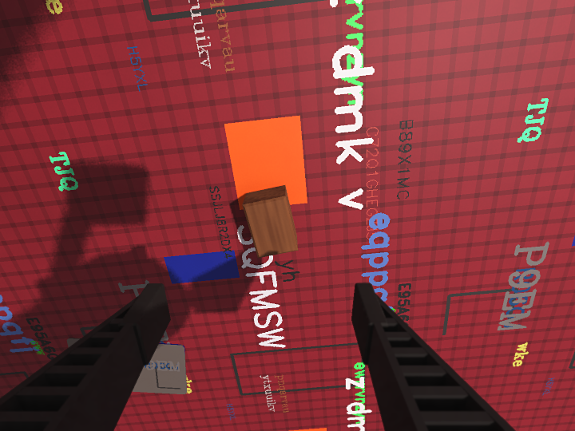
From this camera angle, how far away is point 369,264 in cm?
19.8

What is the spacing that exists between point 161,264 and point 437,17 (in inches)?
8.18

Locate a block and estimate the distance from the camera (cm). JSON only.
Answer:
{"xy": [271, 221], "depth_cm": 16.1}

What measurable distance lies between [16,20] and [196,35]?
85mm

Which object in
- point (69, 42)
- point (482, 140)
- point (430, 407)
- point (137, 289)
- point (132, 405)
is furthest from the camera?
point (132, 405)

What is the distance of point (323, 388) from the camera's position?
24.4 centimetres

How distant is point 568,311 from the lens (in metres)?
0.216

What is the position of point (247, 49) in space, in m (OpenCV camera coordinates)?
(-0.020, -0.082, 0.148)

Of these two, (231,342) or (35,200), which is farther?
(231,342)

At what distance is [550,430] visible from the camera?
0.269m

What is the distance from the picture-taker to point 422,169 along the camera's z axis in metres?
0.173

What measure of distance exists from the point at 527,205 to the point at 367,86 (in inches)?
4.90

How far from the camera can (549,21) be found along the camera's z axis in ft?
0.476

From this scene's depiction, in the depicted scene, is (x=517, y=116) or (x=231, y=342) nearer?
(x=517, y=116)

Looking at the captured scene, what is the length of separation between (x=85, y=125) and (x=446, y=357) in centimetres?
29.1

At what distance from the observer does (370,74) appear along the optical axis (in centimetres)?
15.3

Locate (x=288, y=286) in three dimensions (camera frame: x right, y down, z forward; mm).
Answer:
(1, 48, 204)

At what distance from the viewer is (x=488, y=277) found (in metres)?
0.203
